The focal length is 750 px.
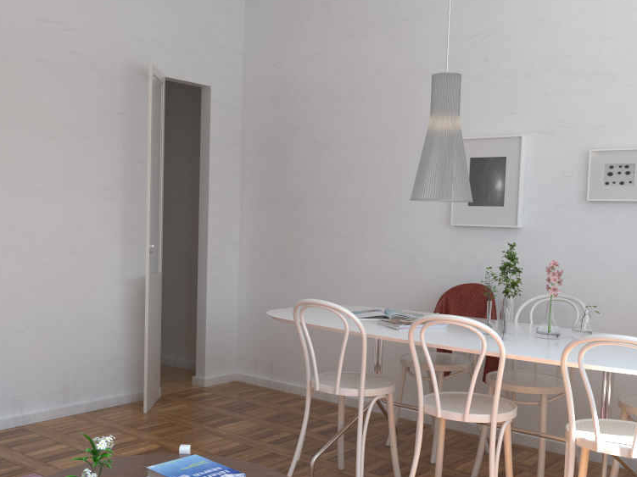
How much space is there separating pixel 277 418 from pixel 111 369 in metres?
1.15

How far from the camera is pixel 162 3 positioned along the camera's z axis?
16.7ft

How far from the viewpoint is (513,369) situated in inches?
154

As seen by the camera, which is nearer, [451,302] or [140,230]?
[451,302]

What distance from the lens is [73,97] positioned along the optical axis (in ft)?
15.0

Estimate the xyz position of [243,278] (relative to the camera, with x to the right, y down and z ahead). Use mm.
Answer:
(-571, 305, 5730)

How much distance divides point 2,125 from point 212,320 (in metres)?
2.08

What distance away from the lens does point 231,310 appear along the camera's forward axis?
18.8ft

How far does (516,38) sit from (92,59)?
2.55 m

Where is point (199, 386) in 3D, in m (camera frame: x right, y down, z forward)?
(-0.88, 1.10, 5.51)

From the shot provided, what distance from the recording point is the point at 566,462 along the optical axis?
2.75m

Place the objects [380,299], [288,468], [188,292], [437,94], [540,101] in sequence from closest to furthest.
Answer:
[437,94], [288,468], [540,101], [380,299], [188,292]

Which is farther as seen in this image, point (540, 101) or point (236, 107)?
point (236, 107)

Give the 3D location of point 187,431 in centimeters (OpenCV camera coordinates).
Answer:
(-77, 113, 435)

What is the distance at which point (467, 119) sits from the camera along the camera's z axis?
4.57 metres

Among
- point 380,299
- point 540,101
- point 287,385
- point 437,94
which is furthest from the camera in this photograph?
point 287,385

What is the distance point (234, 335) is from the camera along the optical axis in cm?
575

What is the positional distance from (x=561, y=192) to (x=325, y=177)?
167 centimetres

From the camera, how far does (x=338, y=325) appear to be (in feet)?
11.6

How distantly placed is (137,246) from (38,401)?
3.85 feet

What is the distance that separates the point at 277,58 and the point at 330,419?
2.61 m

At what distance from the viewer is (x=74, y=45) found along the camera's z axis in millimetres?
4572

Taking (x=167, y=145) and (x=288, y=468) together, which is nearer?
(x=288, y=468)
